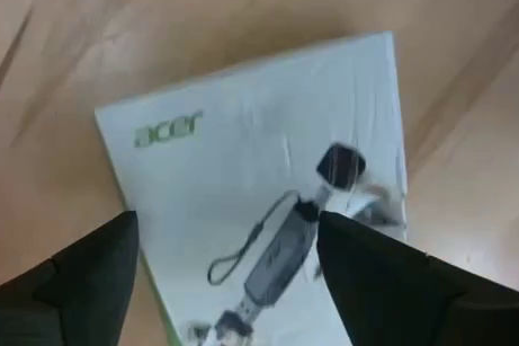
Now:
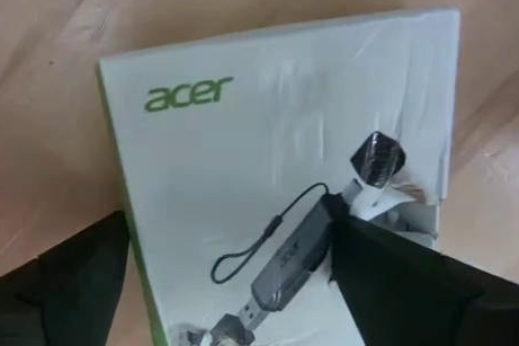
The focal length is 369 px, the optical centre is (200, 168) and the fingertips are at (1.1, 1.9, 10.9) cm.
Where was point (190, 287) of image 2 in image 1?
[192, 289]
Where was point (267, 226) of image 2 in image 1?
[250, 233]
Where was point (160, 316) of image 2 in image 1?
[169, 315]
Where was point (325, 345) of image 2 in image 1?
[315, 334]
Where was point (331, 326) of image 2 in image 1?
[319, 316]
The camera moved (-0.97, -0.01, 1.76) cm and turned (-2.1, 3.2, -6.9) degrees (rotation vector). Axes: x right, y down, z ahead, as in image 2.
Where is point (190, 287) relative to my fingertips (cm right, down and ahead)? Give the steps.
Same point in image 1: (192, 289)
Lens distortion: small
Corrected for the turn = (192, 289) rotated by (2.1, -3.2, 6.9) degrees = (158, 272)
Shift in x = 158 - 190 = -32 px
Pixels from centre = 158 - 200 = -42 px
Depth = (focal length * move right - pixels from centre * move ahead) / shift = (369 * (-0.97) - (-42) * 1.76) / (-32) = (-357.93 - (-73.92)) / (-32) = -284.01 / (-32) = 8.9 cm
Right of the camera = (x - centre x) * depth / focal length = (190 - 200) * 8.9 / 369 = -0.2 cm
Down from the camera = (y - centre y) * depth / focal length = (287 - 168) * 8.9 / 369 = 2.9 cm
From the fingertips = (right, down, depth) - fingertips = (-0.2, 2.9, 8.9) - (1.1, 1.9, 10.9) = (-1.3, 1.0, -2.0) cm
If I closed now, would that point be between the fingertips? yes
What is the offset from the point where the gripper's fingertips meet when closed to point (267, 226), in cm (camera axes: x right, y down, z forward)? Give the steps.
Same point in image 1: (250, 233)
Lens distortion: small
Corrected for the turn = (250, 233) rotated by (2.1, -3.2, 6.9) degrees = (222, 223)
Shift in x = 222 - 267 = -45 px
Pixels from centre = 222 - 200 = 22 px
Depth = (focal length * move right - pixels from centre * move ahead) / shift = (369 * (-0.97) - 22 * 1.76) / (-45) = (-357.93 - 38.72) / (-45) = -396.65 / (-45) = 8.8 cm
Right of the camera = (x - centre x) * depth / focal length = (267 - 200) * 8.8 / 369 = 1.6 cm
Down from the camera = (y - centre y) * depth / focal length = (226 - 168) * 8.8 / 369 = 1.4 cm
From the fingertips = (right, down, depth) - fingertips = (1.6, 1.4, 8.8) - (1.1, 1.9, 10.9) = (0.5, -0.5, -2.1) cm
If I closed now, would that point be between the fingertips? maybe
